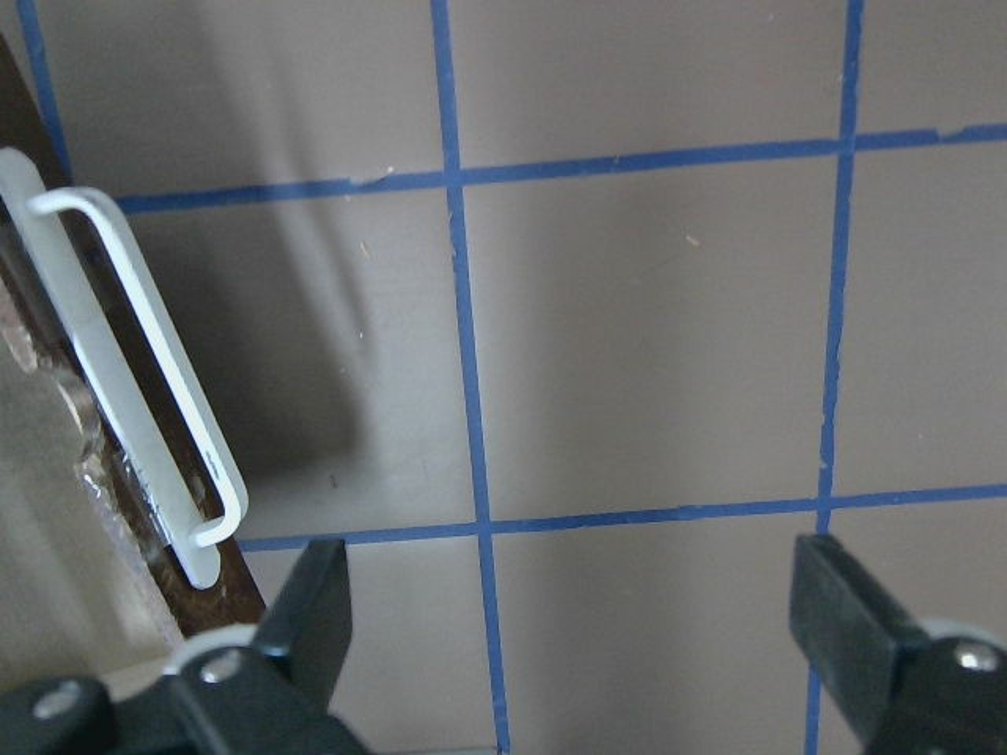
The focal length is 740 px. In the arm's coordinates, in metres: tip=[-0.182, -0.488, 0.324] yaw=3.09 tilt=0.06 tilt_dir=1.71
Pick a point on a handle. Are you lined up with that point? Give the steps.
Handle: at (172, 362)
Where the gripper would land: (539, 302)
Gap right in the picture ≈ -0.161 m
Gap up in the picture ≈ 0.004 m
Picture right, in the arm's axes = (cos(yaw), sin(yaw)) = (cos(3.09), sin(3.09)) = (-0.999, 0.052)
Picture up, in the arm's axes = (-sin(yaw), cos(yaw)) = (-0.052, -0.999)
Move = gap right · picture right + gap up · picture up = -0.161 · (-0.999, 0.052) + 0.004 · (-0.052, -0.999) = (0.161, -0.012) m
New position = tip + move = (-0.182, -0.488) + (0.161, -0.012) = (-0.021, -0.500) m
Length of the move = √(0.161² + (-0.012)²) = 0.161 m
Lined up (within 0.02 m)? 0.161 ≥ 0.02, so no
